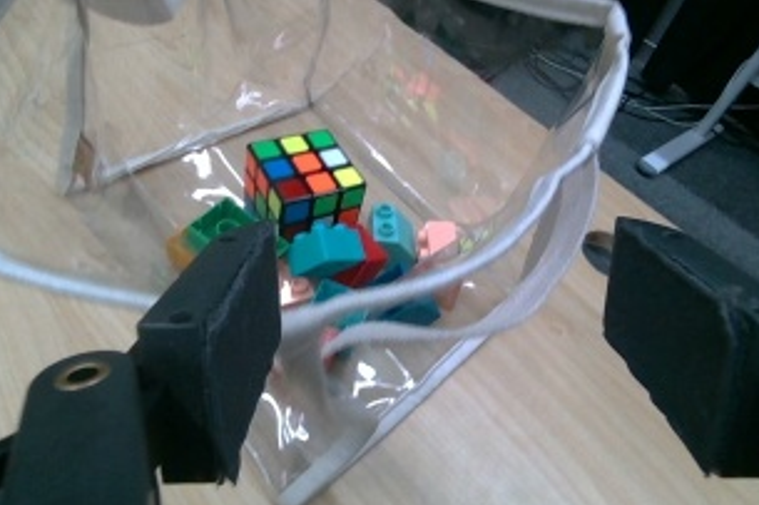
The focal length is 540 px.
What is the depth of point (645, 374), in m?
0.088
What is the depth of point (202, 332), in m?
0.066
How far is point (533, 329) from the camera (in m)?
0.356
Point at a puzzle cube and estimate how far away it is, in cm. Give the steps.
Location: (304, 185)
Edges: (248, 196), (357, 170)
Apparent span = √((357 − 248)² + (196 − 170)²) = 112 px
Actual span ≈ 7.0 cm
Distance = focal length × actual span / apparent span = 540 × 7.0 / 112 = 33.8 cm
